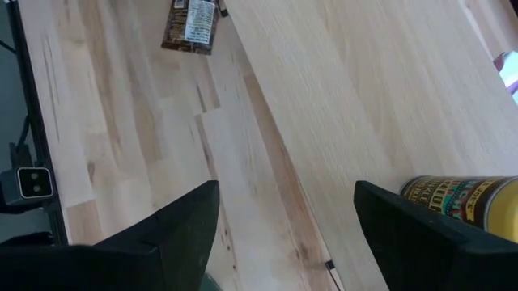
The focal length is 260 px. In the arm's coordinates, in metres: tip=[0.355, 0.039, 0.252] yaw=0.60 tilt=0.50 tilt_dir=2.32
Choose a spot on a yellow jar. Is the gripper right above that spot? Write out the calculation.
Yellow jar: pixel (457, 201)
Spot straight below the gripper: (286, 185)
Offset right in the image: about 0.096 m
Offset up in the image: about -0.007 m
Image right, in the arm's axes = (cos(yaw), sin(yaw)) = (cos(0.60), sin(0.60)) = (0.825, 0.565)
Image up, in the arm's axes = (-sin(yaw), cos(yaw)) = (-0.565, 0.825)
Move = offset right * image right + offset up * image up = 0.096 * (0.825, 0.565) + (-0.007) * (-0.565, 0.825) = (0.083, 0.048) m
Goal = tip + move = (0.355, 0.039) + (0.083, 0.048) = (0.438, 0.087) m
Distance to move = sqrt(0.083^2 + 0.048^2) = 0.096 m
Lined up (within 0.02 m)? 0.096 >= 0.02, so no
